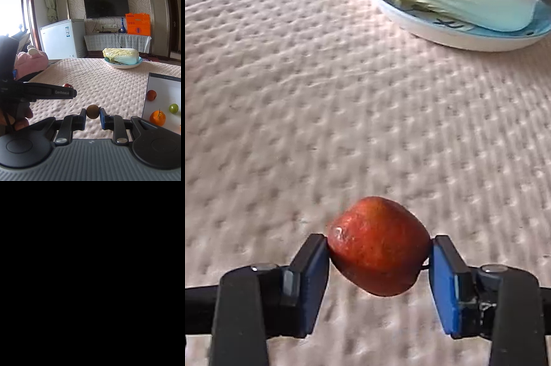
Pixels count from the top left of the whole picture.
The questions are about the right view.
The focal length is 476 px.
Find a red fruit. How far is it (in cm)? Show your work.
Location: (378, 246)
Endpoints: (340, 215), (418, 277)
Span in the image = sqrt((418 - 340)^2 + (277 - 215)^2) = 100 px
Actual span: about 3.1 cm
Distance = focal length * actual span / span in the image = 476 * 3.1 / 100 = 14.8 cm
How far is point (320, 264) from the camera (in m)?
0.126
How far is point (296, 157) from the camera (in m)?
0.292
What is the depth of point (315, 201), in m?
0.265
